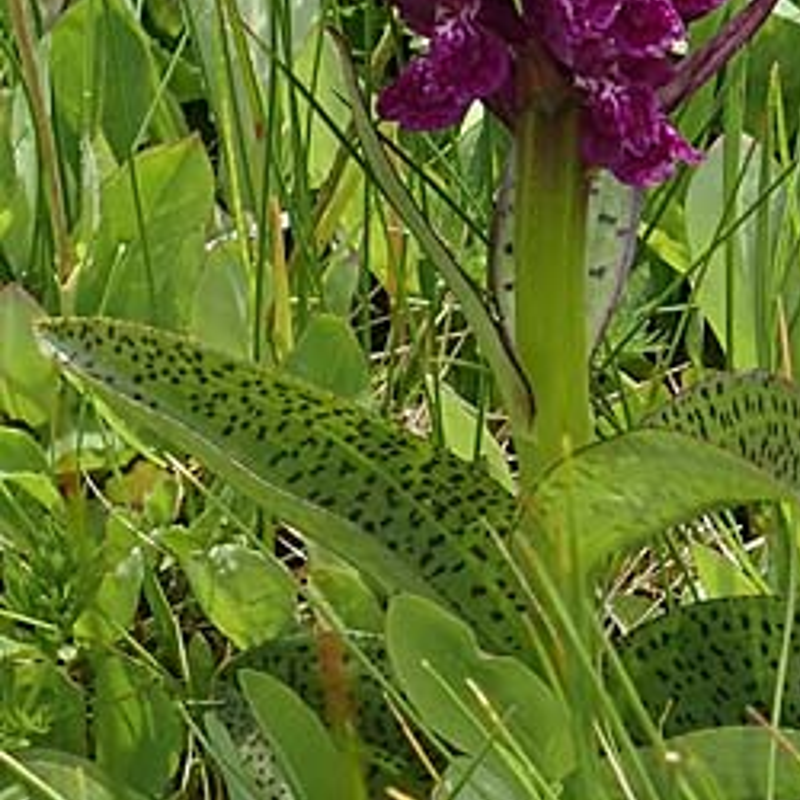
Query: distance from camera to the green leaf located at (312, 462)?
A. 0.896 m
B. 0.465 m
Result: B
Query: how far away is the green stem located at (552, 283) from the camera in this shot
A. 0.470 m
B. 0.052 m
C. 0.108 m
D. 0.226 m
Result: A
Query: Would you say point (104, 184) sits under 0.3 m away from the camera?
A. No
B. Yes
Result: A
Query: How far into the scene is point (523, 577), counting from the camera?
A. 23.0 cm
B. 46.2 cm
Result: B
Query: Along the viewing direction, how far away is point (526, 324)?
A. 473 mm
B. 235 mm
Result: A
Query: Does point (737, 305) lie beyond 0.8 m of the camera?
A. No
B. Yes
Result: A
